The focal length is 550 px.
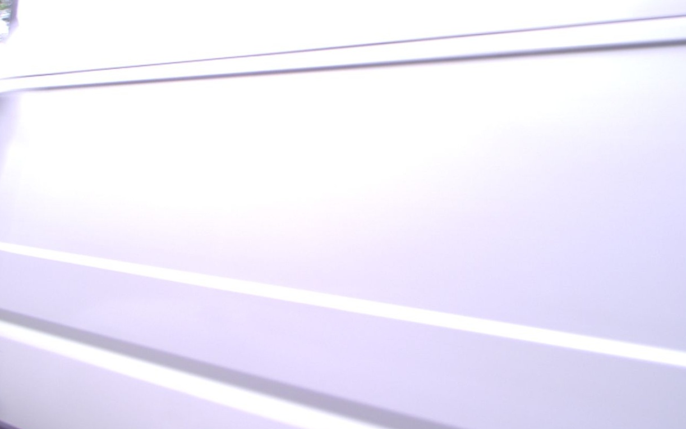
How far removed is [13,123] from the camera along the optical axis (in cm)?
234

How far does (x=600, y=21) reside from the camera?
127cm

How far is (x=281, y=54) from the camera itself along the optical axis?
1791mm

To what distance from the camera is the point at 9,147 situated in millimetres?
2298

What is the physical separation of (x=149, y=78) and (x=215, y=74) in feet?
1.04

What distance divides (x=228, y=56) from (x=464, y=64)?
2.83ft

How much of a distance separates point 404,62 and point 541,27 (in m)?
0.42

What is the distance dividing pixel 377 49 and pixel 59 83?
146 cm

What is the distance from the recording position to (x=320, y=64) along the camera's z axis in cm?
165

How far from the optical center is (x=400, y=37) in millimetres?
1558

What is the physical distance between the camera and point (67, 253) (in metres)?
2.04

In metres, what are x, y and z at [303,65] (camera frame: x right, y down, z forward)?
(-0.13, -0.44, 1.71)

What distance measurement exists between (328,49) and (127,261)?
1.00 meters

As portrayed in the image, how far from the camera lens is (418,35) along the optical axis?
1531mm

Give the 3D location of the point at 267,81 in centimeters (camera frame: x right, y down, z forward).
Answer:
(-26, -43, 184)

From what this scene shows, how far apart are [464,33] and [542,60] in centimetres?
22

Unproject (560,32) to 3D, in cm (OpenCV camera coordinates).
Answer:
(48, -39, 131)

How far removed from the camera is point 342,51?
1726 mm
